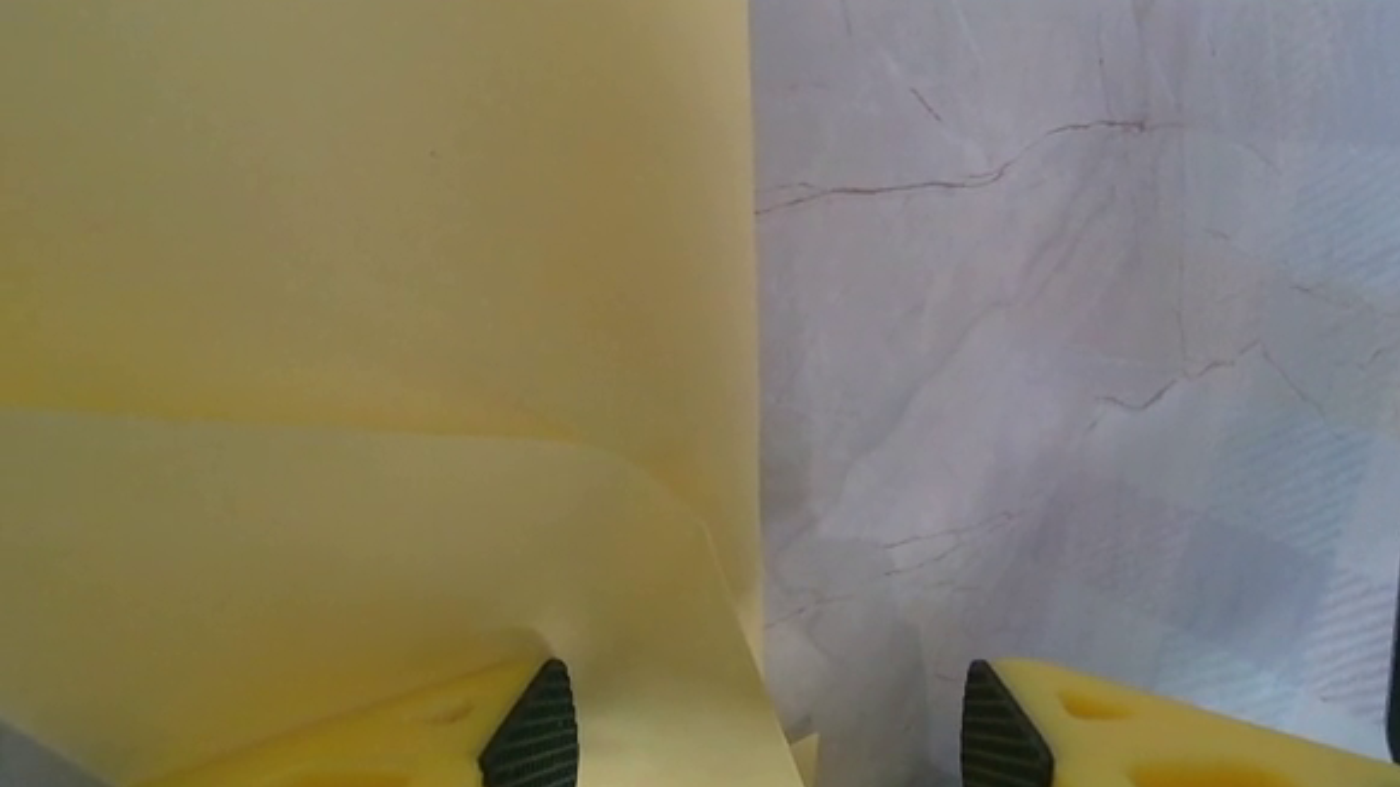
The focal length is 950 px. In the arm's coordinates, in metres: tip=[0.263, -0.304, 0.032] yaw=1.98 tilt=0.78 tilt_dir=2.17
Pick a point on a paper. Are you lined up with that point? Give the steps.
Paper: at (364, 253)
Going straight down, the gripper lands at: (677, 650)
Offset right in the image ≈ -0.026 m
Offset up in the image ≈ 0.047 m
Image right, in the arm's axes = (cos(yaw), sin(yaw)) = (cos(1.98), sin(1.98)) = (-0.398, 0.917)
Image up, in the arm's axes = (-sin(yaw), cos(yaw)) = (-0.917, -0.398)
Move = offset right × image right + offset up × image up = -0.026 × (-0.398, 0.917) + 0.047 × (-0.917, -0.398) = (-0.033, -0.043) m
New position = tip + move = (0.263, -0.304) + (-0.033, -0.043) = (0.230, -0.347) m
Distance to move = √((-0.033)² + (-0.043)²) = 0.054 m
Lined up (within 0.02 m)? 0.054 ≥ 0.02, so no
